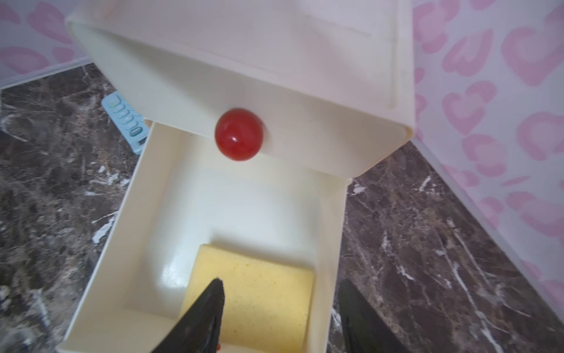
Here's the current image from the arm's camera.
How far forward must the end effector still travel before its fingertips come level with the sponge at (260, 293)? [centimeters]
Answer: ~6.3 cm
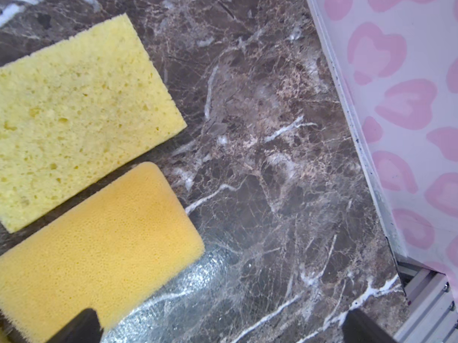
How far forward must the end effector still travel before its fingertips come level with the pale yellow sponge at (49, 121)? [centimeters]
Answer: ~8.7 cm
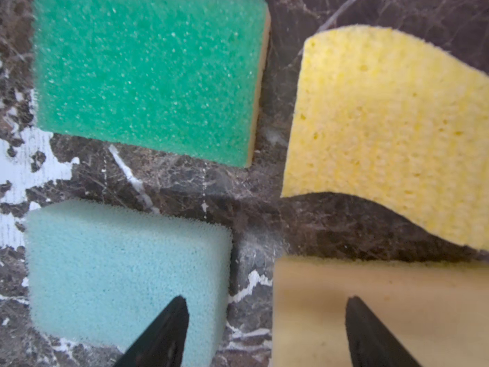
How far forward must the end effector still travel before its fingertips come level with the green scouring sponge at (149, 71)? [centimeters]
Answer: ~5.7 cm
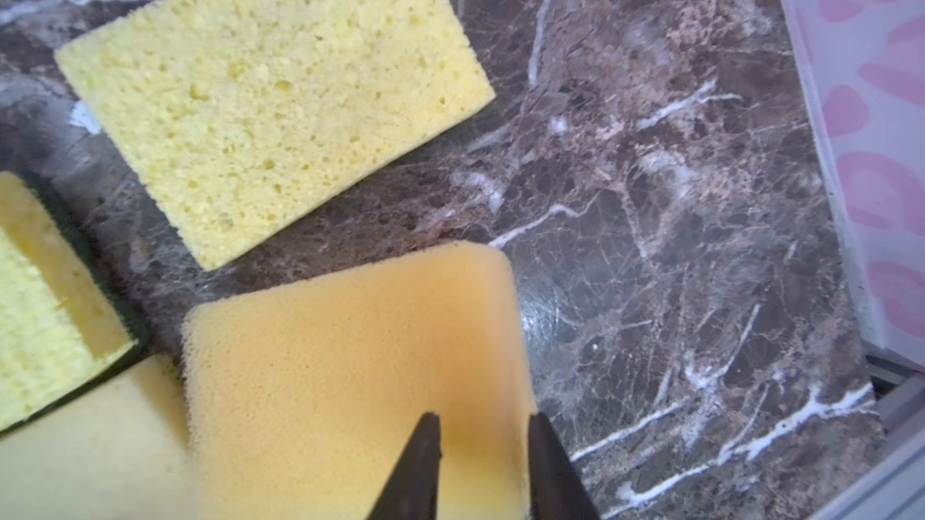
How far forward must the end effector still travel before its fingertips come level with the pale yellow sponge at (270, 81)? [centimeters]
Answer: ~7.2 cm
